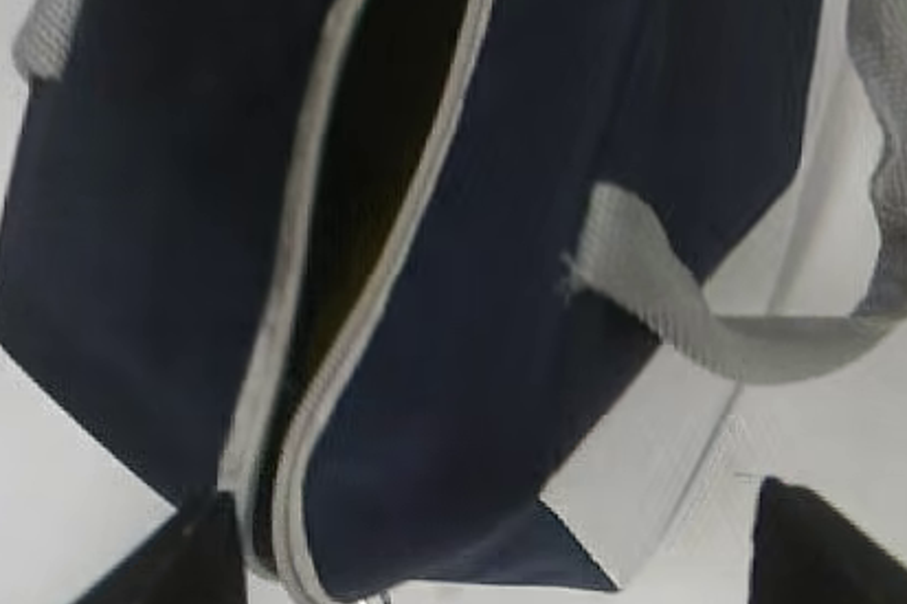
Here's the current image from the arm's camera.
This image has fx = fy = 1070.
Prompt: After going 4 cm forward, am I still short of the bag located at (563, 183)? Reply YES or NO.
Response: YES

Prompt: Which way is the bag located at (563, 183) from the gripper, left or right?
Response: right

